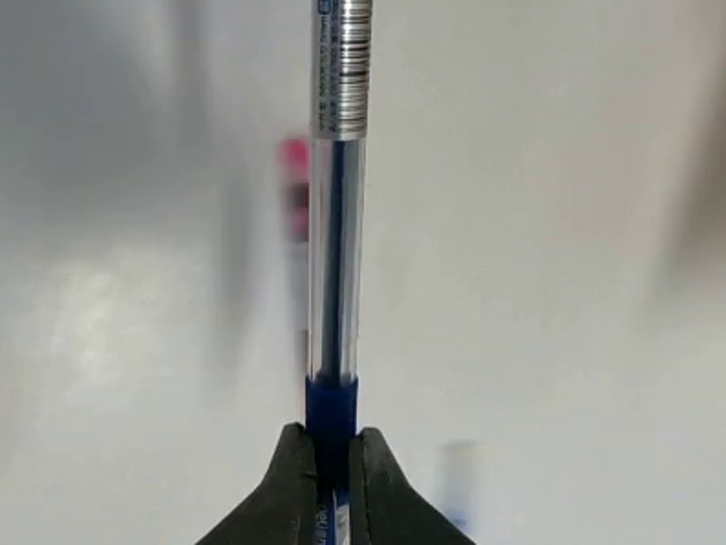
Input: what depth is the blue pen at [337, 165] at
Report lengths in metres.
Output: about 0.115 m
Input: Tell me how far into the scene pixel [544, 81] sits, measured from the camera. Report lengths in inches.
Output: about 9.6 in
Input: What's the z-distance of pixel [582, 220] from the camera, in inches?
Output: about 10.6 in
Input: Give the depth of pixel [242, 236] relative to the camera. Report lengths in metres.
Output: about 0.224 m
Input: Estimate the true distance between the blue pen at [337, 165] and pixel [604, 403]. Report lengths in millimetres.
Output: about 234 mm
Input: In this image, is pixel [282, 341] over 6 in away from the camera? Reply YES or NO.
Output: YES
